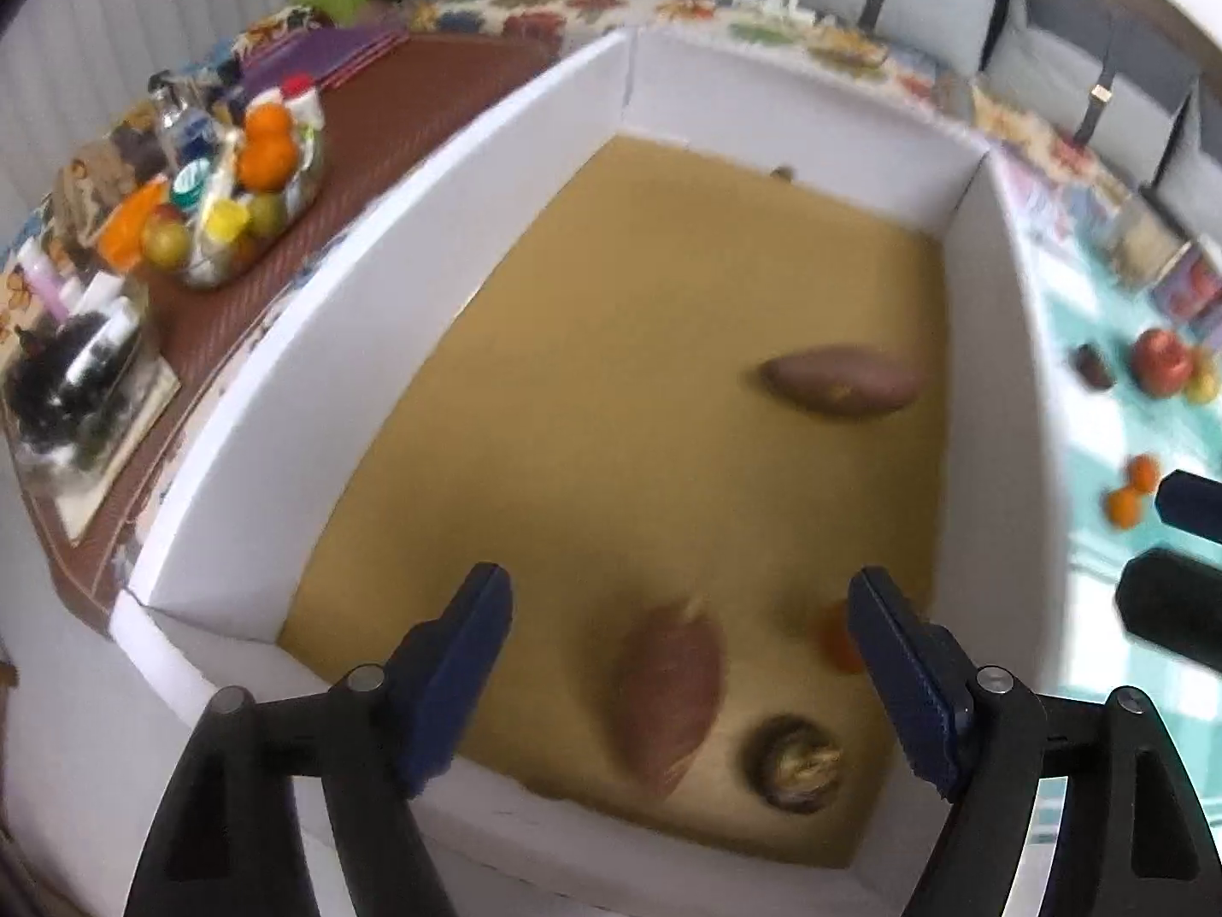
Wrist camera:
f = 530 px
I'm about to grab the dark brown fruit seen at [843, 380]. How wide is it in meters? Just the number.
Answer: 0.038
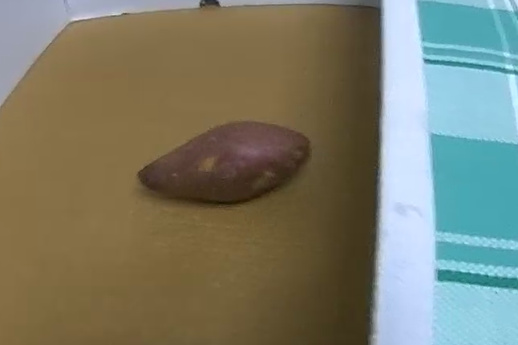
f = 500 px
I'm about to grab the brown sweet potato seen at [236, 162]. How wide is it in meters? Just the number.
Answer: 0.041
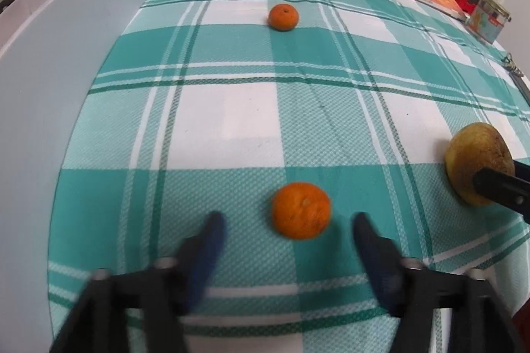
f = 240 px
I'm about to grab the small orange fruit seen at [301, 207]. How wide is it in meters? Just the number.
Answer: 0.030
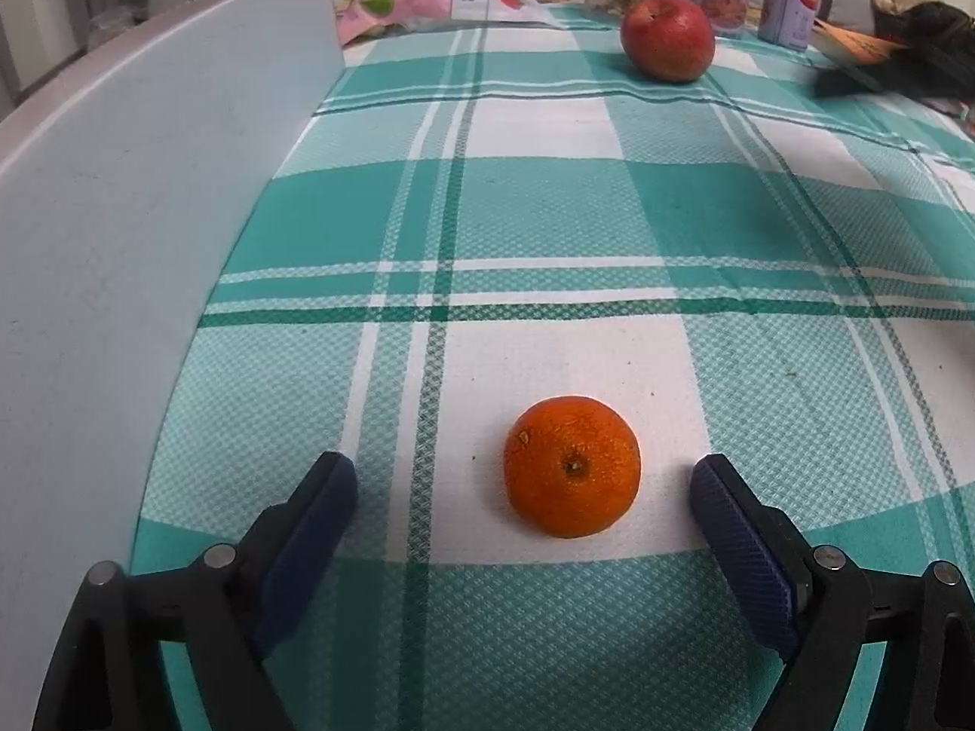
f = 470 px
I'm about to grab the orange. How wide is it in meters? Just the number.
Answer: 0.030
